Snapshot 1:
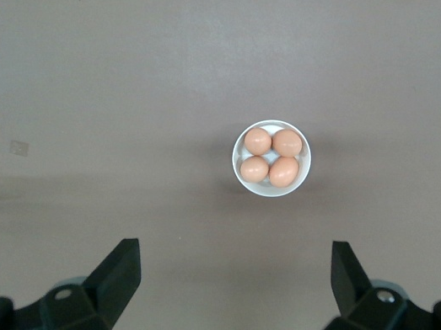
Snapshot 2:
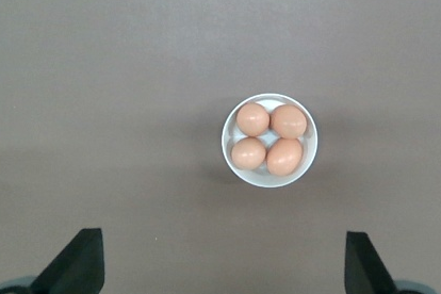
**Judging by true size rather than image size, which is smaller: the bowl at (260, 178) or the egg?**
egg

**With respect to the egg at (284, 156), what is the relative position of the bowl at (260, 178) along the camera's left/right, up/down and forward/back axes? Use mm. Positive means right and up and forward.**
(-31, -29, +11)

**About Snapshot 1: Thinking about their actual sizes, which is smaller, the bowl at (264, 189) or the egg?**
egg

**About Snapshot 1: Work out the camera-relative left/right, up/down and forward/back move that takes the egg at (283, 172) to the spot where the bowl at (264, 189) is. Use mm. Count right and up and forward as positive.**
(-30, -28, +13)

